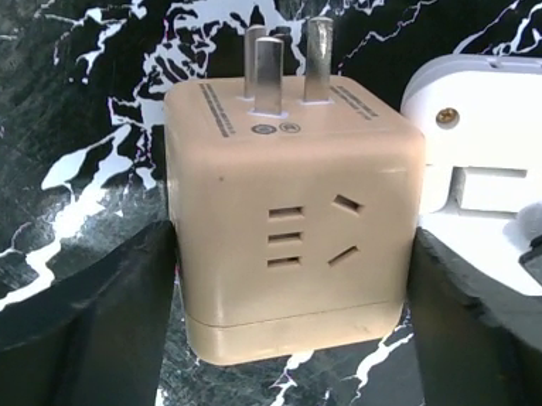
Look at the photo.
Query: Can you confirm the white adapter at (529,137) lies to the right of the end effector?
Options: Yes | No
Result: Yes
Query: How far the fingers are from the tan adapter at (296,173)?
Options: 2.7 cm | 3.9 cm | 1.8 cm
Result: 3.9 cm
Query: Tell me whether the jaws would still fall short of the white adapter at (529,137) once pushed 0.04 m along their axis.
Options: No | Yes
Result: No
